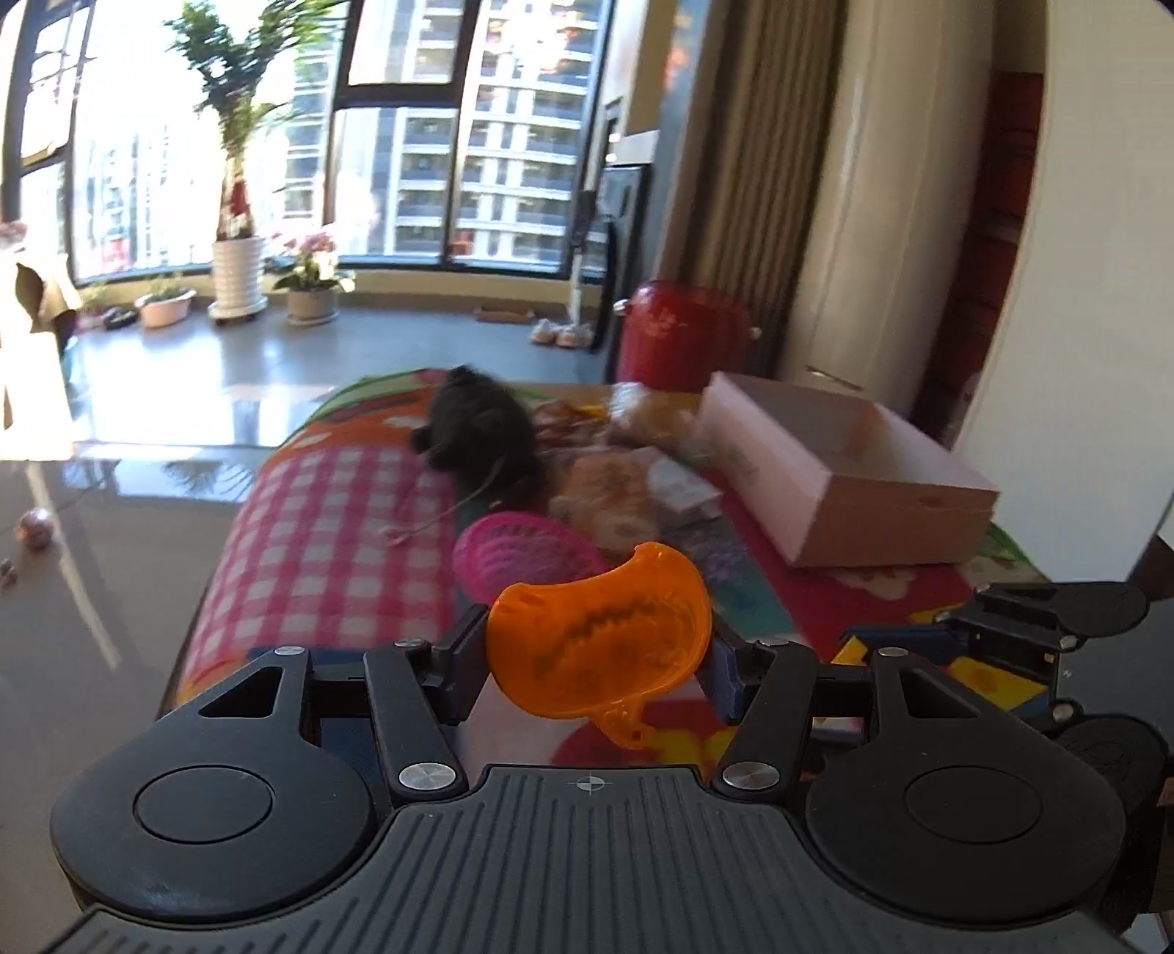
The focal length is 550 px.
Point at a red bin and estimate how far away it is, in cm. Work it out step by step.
Position in the image: (682, 338)
Edge pixels: (622, 328), (746, 351)
Size in the image = sqrt((746 - 622)^2 + (351 - 328)^2) = 126 px
True size: about 25.7 cm
Distance from the camera = focal length * true size / size in the image = 550 * 25.7 / 126 = 112.2 cm
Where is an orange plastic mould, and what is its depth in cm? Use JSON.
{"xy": [599, 638], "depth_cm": 12.1}
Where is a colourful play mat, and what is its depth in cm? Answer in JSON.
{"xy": [330, 529], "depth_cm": 30.9}
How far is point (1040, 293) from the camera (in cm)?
64.5
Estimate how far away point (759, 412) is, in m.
0.391
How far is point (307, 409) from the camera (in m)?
1.596
